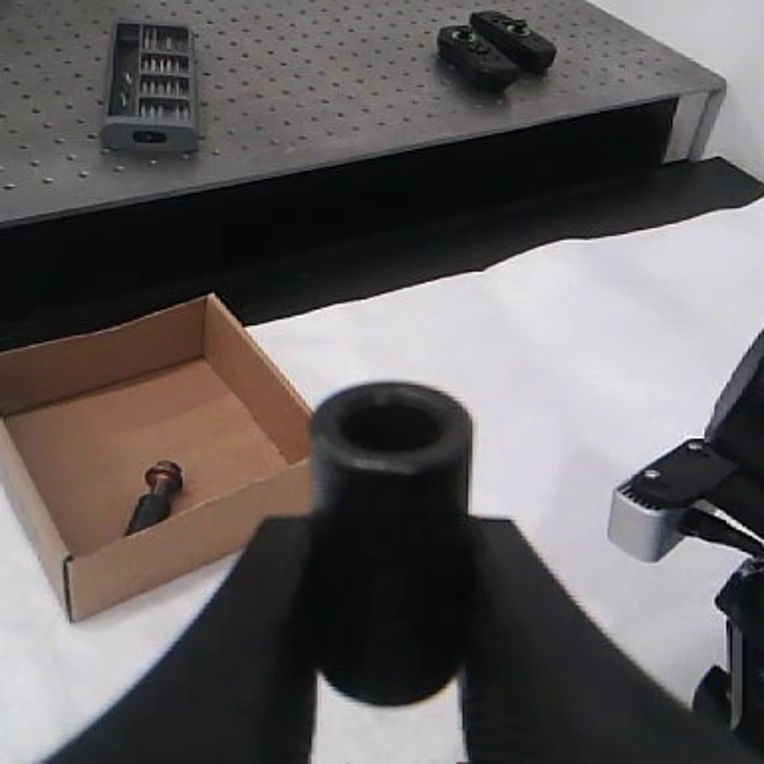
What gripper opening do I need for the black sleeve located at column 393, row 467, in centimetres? 1.7 centimetres
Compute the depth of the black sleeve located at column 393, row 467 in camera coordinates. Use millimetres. 100 millimetres
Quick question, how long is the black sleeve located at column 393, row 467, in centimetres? 3.7 centimetres
